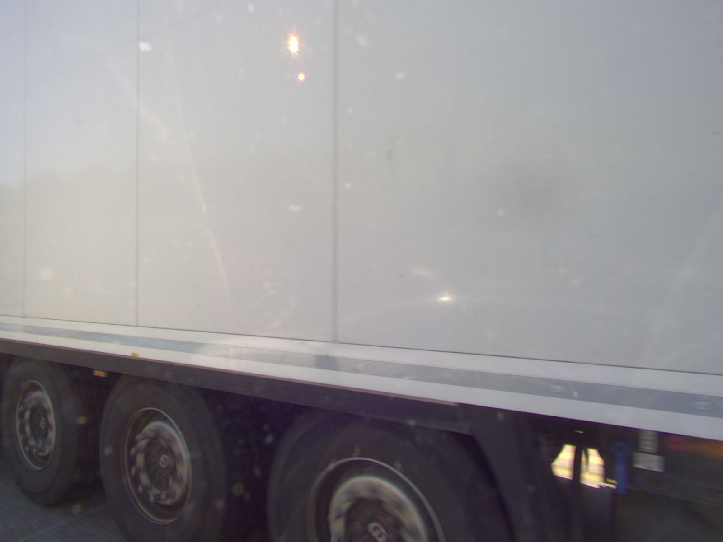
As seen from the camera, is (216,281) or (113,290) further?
(113,290)

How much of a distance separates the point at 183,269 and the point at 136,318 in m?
0.40

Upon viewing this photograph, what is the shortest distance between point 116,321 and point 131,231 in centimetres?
48

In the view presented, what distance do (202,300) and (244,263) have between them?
312 mm

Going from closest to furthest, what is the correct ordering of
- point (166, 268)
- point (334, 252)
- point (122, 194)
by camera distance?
point (334, 252)
point (166, 268)
point (122, 194)

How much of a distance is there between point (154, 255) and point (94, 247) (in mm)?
520

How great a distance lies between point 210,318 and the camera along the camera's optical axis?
195cm

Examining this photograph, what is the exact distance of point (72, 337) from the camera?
2374 mm

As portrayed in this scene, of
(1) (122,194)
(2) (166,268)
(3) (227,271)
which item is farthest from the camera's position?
(1) (122,194)

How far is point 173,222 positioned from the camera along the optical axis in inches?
82.0

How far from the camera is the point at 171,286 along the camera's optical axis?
6.90ft

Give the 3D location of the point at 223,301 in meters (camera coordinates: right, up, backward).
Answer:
(-0.61, -0.13, -1.93)

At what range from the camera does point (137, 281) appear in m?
2.22

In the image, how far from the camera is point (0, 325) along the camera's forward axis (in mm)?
2953

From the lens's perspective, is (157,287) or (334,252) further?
(157,287)

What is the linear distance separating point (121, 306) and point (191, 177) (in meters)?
0.78

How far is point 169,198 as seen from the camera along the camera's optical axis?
2.13 meters

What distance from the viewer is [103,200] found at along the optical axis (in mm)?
2361

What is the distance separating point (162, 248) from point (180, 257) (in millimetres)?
133

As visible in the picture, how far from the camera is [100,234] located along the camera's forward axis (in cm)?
237

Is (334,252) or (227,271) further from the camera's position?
(227,271)

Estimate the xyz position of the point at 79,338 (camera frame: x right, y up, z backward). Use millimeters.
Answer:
(-1538, -356, -2330)

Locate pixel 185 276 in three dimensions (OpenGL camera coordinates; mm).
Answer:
(-832, -25, -2048)
